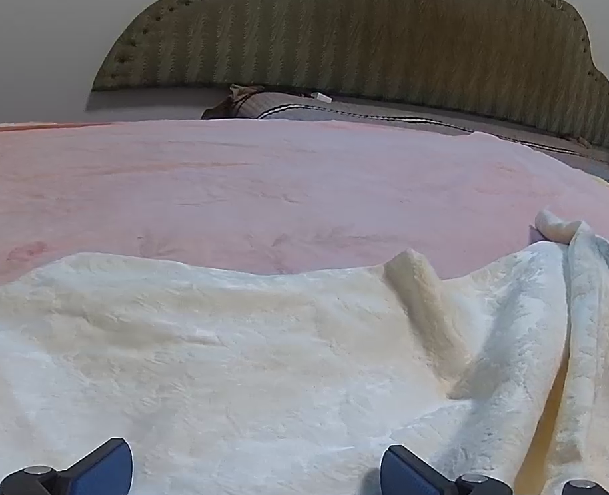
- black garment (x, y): no black garment in view
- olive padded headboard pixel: (x=357, y=20)
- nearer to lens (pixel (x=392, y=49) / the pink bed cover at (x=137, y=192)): pink bed cover at (x=137, y=192)
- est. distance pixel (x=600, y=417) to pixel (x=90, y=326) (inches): 9
